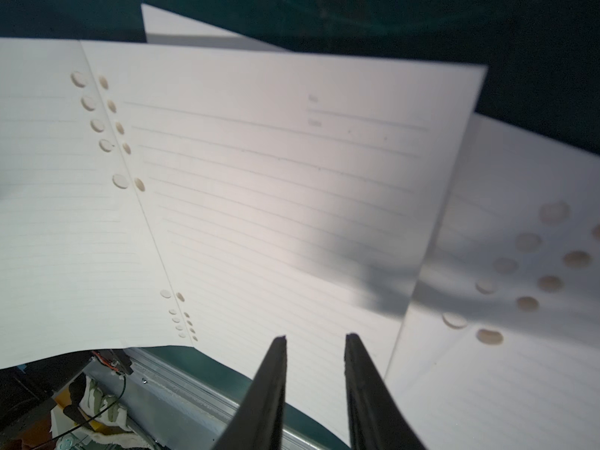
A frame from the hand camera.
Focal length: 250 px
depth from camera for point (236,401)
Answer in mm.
272 millimetres or so.
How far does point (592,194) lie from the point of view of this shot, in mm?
Estimated at 60 millimetres.
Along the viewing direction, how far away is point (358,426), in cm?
7.5 centimetres from the camera.
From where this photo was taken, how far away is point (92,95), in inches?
Maybe 4.7 inches.
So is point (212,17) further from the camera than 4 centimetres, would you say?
Yes.
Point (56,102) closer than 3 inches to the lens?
No.
